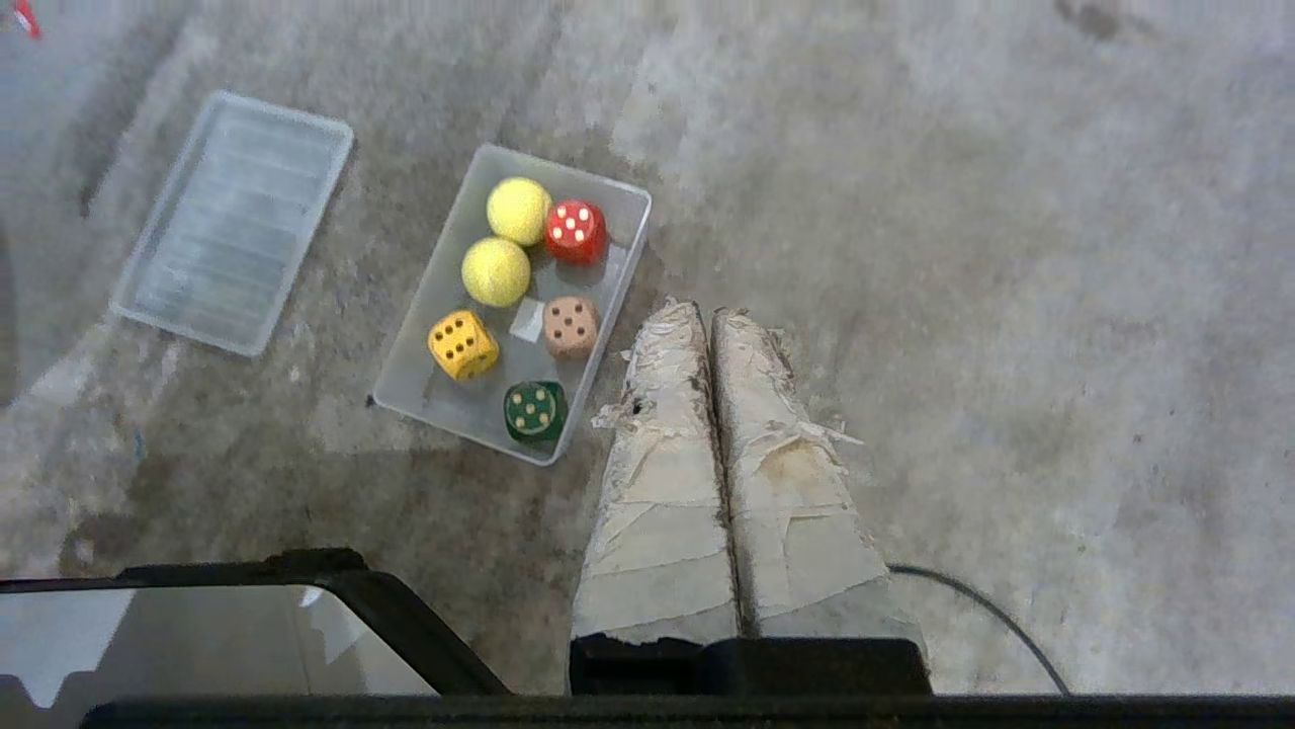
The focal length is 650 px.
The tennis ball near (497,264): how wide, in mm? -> 66 millimetres.
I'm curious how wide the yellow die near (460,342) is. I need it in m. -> 0.054 metres.
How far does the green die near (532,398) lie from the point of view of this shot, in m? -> 0.598 metres.
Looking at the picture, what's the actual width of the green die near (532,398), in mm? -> 57 millimetres.
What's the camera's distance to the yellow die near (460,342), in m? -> 0.614 metres.
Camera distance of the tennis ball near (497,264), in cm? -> 62.2 centimetres.
